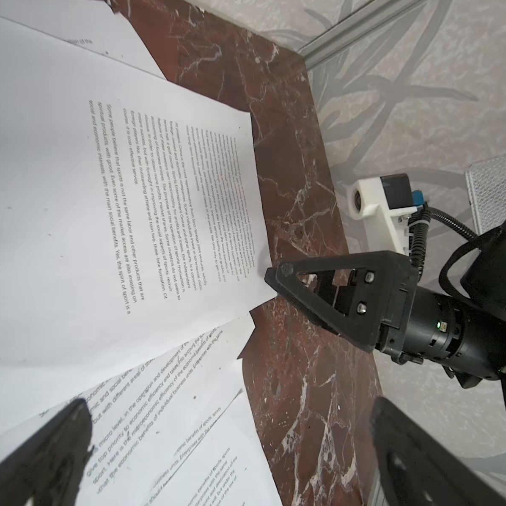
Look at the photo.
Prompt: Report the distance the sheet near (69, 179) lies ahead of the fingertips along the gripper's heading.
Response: 12.5 centimetres forward.

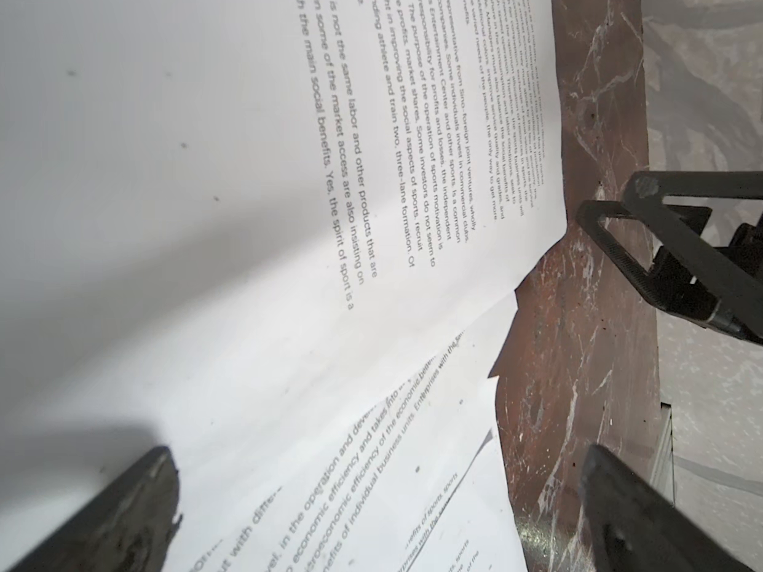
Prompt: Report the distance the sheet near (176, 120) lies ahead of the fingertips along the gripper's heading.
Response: 3.6 centimetres forward.

